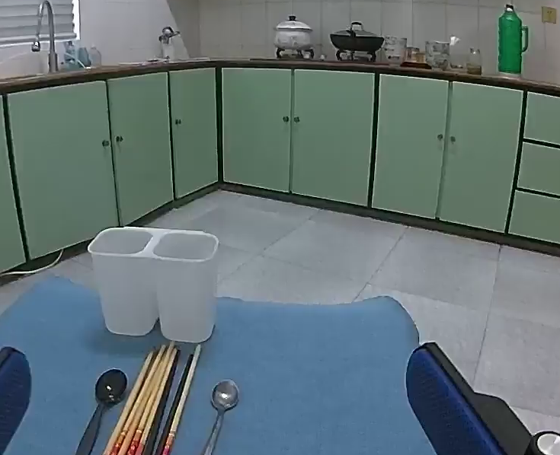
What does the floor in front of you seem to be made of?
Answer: The floor seems to be made of ceramic or stone tiles.
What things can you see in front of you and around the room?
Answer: I can see a white two-part holder, chopsticks, two spoons, a blue cloth, cabinets, pots, glass containers, a green flask and a faucet.
Distance of the silver spoon seen at (212, 431) from the lens? A rough figure will do.
Answer: 0.4m
Am I right that the spot at (452, 56) is closer to the camera than the white two-compartment utensil holder seen at (155, 292), or not?
Answer: no
Report the depth value at the black spoon seen at (100, 416). A rough figure will do.
Answer: 0.4m
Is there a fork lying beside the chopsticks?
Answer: No, there is no fork beside the chopsticks.
